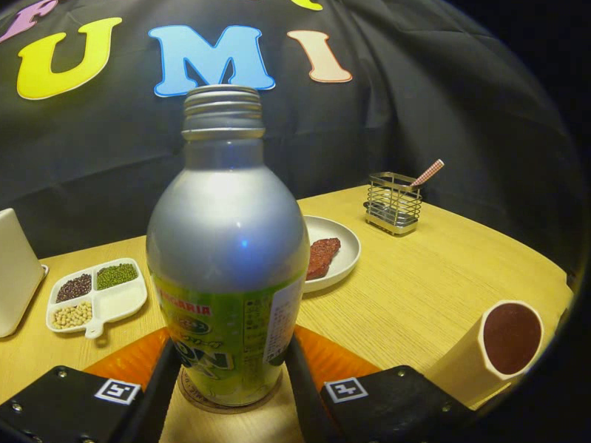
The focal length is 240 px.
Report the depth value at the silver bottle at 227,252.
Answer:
6.8 centimetres, roughly.
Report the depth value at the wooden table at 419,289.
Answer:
26.3 centimetres, roughly.
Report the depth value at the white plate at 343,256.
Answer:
31.8 centimetres, roughly.
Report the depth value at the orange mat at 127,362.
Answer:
7.1 centimetres, roughly.
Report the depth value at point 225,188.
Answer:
7.5 centimetres, roughly.
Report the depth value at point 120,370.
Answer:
6.2 centimetres, roughly.
